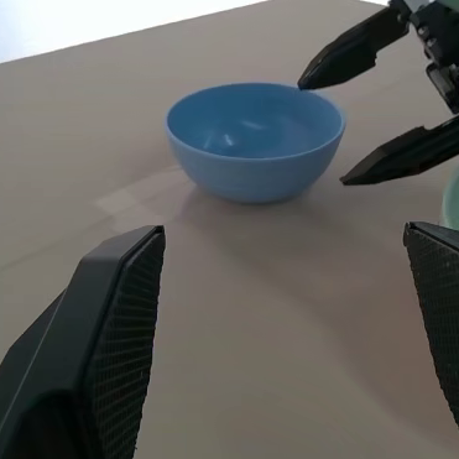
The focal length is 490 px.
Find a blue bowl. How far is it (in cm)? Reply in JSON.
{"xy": [254, 142], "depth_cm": 40.3}
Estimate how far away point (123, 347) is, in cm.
7.2
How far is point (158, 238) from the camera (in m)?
0.10
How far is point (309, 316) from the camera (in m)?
0.26
